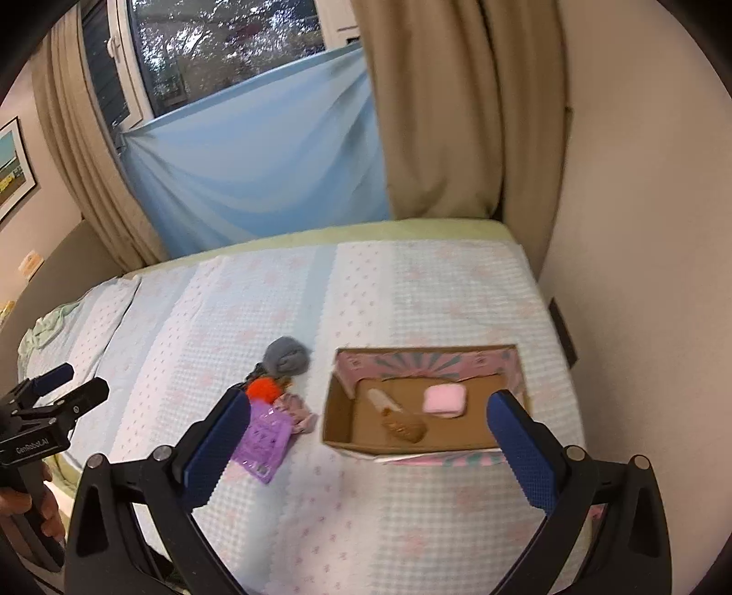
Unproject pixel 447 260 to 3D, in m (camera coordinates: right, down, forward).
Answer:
(0.204, -0.131, 0.692)

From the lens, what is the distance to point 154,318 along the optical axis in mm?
778

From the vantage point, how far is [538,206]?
26.94 inches

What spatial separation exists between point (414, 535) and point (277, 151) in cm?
114.5

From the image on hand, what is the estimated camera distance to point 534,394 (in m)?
0.426

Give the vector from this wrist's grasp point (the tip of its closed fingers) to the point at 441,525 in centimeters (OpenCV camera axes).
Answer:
(11.0, 28.2, 19.2)

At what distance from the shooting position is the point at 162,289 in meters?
0.887

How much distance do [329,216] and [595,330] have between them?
3.244 ft

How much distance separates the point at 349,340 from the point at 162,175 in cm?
114.0

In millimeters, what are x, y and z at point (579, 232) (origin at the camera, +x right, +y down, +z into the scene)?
(556, -206, 563)

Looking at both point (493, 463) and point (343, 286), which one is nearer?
point (493, 463)

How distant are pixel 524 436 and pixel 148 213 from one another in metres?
1.597

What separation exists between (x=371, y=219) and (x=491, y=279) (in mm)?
600

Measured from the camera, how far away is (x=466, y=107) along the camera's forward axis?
0.543 m

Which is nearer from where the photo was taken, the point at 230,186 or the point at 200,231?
the point at 230,186

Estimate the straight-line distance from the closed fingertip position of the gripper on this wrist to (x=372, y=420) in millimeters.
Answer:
363

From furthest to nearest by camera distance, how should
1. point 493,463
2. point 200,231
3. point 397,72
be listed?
point 200,231, point 397,72, point 493,463

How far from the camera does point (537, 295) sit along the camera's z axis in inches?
22.38

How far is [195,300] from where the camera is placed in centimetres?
78.8

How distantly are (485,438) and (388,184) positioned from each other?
727mm

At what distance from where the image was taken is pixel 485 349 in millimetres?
413

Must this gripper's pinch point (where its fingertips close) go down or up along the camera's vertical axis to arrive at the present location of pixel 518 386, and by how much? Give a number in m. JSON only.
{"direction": "down", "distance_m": 0.076}

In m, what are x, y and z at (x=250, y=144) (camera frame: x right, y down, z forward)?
(-0.430, -0.617, 0.848)

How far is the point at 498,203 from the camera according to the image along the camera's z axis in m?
0.785

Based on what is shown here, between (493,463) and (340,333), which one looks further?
(340,333)

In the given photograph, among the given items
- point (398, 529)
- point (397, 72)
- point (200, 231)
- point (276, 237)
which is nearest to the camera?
point (398, 529)

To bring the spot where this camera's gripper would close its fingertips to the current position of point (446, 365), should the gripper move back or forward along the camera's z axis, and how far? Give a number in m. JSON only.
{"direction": "forward", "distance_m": 0.319}
